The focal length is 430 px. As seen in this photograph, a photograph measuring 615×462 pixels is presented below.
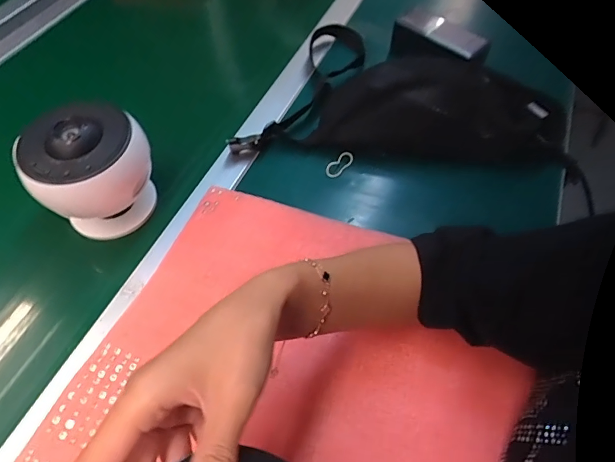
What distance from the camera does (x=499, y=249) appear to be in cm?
31.5

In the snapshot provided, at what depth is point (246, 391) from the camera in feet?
0.66

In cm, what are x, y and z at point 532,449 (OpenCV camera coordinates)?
(14.2, 13.8, 27.0)

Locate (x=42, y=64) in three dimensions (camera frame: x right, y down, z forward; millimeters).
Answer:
(-753, -471, 1218)

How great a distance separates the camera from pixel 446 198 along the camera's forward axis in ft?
1.60

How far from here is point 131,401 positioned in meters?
0.19

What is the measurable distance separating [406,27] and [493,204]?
25.1 cm

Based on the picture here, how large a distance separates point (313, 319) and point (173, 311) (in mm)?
177

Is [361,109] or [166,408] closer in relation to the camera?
[166,408]

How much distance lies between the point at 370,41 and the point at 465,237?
46.9cm

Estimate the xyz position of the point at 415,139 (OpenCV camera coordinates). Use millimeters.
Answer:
(122, -103, 481)

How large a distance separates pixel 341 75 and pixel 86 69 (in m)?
1.00

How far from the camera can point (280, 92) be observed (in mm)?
673

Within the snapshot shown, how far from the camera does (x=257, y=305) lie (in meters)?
0.23

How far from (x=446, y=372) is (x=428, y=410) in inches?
1.45

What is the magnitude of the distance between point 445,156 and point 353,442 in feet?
1.05

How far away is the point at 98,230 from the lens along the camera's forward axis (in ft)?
1.50

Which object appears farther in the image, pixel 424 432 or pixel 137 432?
pixel 424 432

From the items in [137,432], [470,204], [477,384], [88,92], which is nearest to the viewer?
[137,432]

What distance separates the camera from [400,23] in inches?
21.43

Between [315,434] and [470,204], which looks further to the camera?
[470,204]

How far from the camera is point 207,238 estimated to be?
44.3 centimetres

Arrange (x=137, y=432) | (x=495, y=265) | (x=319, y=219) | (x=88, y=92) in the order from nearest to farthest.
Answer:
(x=137, y=432)
(x=495, y=265)
(x=319, y=219)
(x=88, y=92)
